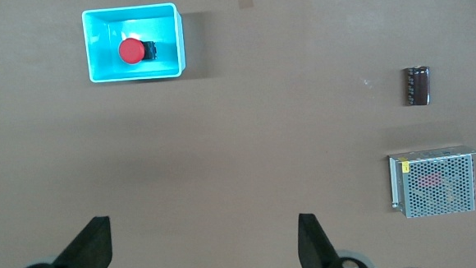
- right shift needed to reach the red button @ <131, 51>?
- No
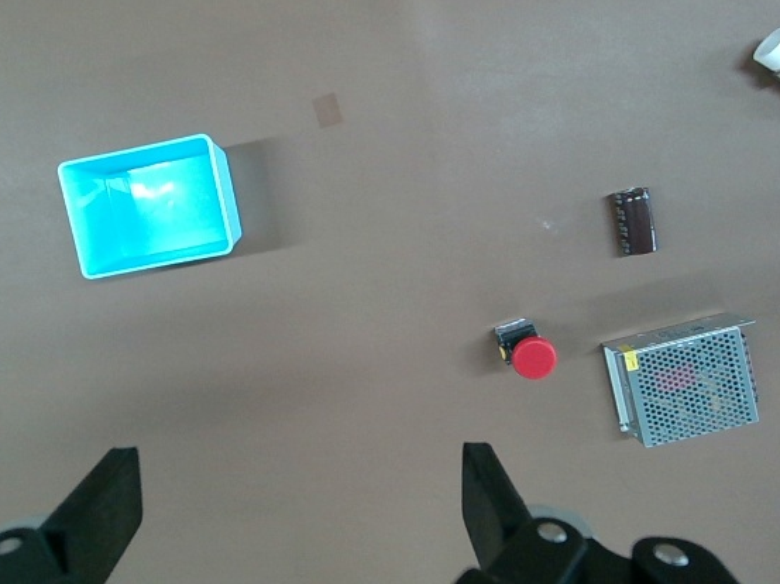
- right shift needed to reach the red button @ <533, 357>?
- Yes
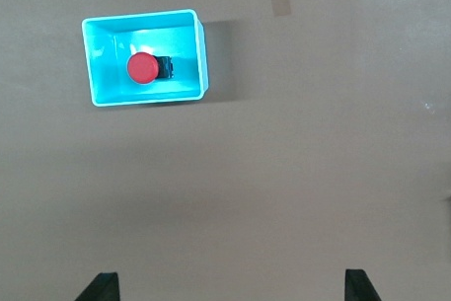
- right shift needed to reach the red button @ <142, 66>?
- No
